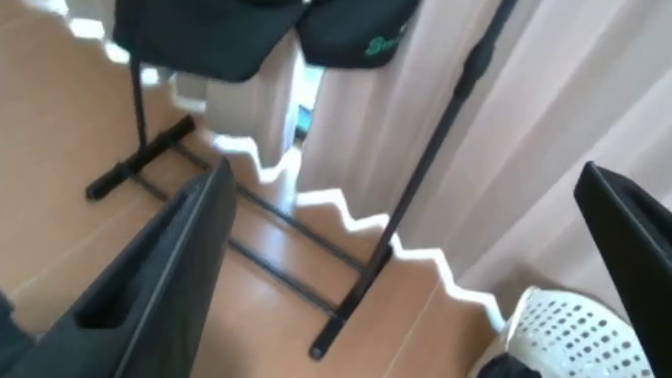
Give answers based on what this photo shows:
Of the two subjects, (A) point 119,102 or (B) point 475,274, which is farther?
(A) point 119,102

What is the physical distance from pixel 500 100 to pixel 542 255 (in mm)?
467

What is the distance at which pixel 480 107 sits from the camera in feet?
3.104

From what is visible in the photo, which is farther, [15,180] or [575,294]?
[15,180]

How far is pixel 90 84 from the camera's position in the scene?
161.2cm

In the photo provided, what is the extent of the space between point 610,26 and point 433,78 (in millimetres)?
356

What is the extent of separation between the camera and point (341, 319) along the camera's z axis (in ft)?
4.045

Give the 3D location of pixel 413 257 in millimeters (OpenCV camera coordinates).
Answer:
(241, 211, 1433)

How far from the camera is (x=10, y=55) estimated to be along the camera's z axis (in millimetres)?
1608

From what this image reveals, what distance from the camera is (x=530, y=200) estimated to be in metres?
1.033

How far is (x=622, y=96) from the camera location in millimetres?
791

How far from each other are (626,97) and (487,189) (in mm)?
429

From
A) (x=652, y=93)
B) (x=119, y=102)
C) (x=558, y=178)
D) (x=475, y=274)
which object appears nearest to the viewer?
(x=652, y=93)

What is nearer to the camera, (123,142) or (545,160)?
(545,160)

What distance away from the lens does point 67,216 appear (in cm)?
128.9

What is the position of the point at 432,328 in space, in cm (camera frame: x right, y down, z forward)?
(27.5, 39.6, 130.7)

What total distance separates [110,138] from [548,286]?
134.1 centimetres

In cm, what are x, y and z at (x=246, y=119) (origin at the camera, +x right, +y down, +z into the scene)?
(-27.2, -21.5, 148.8)

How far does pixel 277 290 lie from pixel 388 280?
328mm

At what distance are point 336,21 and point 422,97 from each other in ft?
0.981

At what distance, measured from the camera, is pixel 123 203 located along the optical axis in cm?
135.5

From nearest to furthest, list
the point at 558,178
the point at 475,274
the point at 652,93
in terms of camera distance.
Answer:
the point at 652,93
the point at 558,178
the point at 475,274

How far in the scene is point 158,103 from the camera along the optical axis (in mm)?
1605
